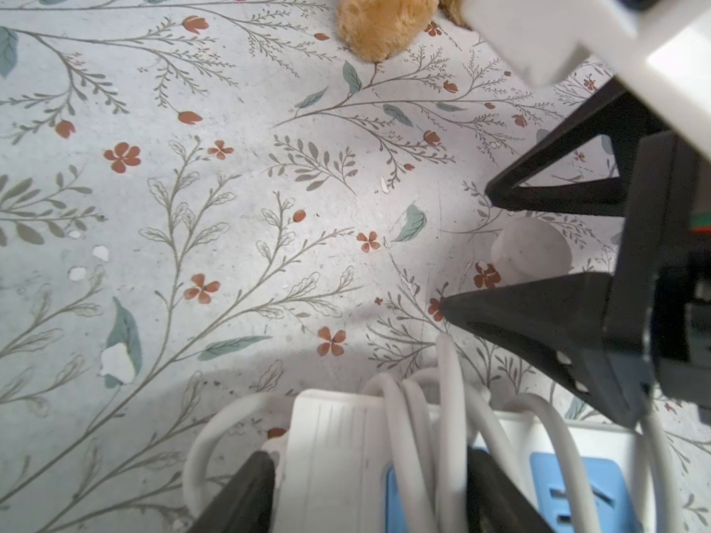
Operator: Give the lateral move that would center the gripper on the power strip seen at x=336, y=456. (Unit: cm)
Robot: left 1.1cm
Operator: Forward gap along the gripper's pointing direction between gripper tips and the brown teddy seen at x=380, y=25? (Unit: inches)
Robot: 7.9in
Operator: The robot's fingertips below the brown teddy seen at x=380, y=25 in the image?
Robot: yes
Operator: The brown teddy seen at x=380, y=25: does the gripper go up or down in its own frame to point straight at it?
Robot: up
